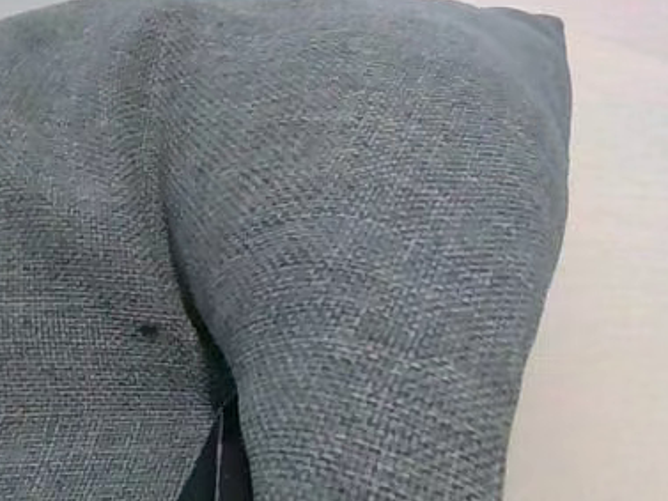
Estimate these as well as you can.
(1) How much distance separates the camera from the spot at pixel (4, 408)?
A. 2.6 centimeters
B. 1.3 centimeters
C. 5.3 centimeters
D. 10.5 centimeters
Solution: D
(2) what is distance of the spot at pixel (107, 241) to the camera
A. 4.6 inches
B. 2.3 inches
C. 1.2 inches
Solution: A
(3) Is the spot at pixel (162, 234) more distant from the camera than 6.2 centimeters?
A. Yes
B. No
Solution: A
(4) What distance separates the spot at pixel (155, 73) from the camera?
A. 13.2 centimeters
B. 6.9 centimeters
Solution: A
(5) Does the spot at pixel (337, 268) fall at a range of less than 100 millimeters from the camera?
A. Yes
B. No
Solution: A
